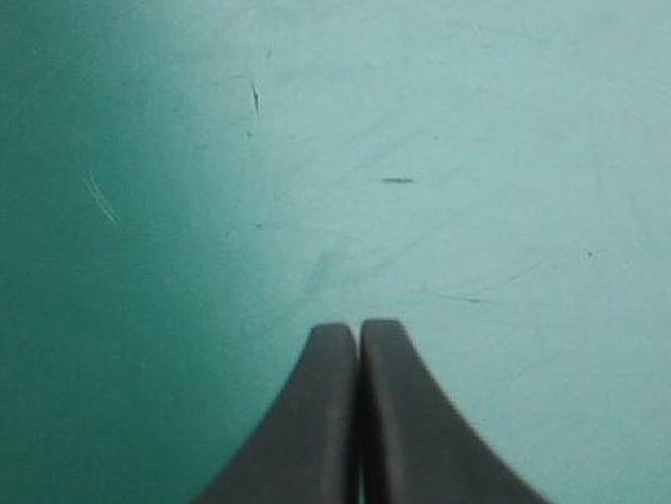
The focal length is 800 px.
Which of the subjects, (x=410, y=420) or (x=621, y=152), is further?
(x=621, y=152)

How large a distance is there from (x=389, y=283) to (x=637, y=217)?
0.240ft

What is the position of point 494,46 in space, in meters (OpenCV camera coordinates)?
(0.049, -0.063, 0.240)

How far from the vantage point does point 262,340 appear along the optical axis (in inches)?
8.58

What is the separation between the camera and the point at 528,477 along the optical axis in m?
0.209

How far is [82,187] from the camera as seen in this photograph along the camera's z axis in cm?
22.8

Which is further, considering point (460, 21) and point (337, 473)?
point (460, 21)

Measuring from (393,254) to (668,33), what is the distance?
0.364ft

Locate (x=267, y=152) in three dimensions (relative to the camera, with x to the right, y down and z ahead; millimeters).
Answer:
(-20, -29, 231)

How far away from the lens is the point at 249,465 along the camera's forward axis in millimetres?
82

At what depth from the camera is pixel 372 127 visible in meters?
0.233

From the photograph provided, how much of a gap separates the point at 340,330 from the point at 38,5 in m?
0.180

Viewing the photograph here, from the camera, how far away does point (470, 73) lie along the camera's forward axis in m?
0.238

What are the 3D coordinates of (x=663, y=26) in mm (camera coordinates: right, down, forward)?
(101, -69, 242)

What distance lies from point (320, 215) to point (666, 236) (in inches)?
3.82

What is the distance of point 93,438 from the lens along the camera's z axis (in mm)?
211

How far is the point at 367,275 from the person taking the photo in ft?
0.730

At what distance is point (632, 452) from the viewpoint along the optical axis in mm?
211

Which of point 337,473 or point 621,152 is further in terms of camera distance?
point 621,152

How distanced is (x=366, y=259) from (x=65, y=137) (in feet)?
0.307
